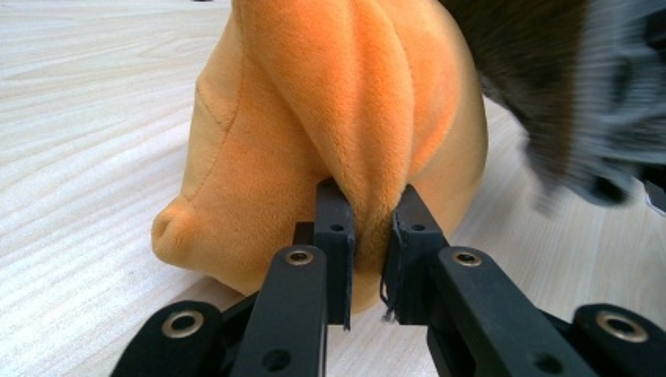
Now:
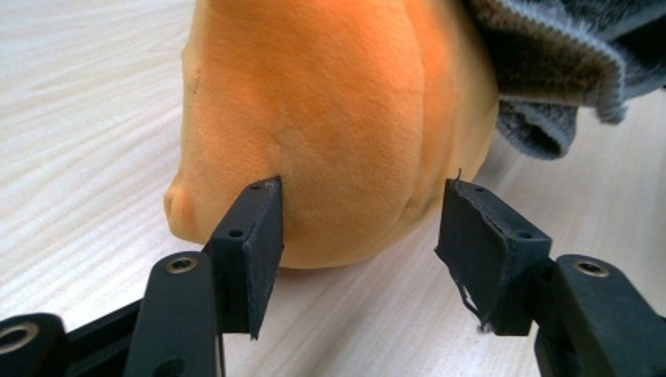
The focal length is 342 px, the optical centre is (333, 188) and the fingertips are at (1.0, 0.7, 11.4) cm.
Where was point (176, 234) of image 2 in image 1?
[160, 257]
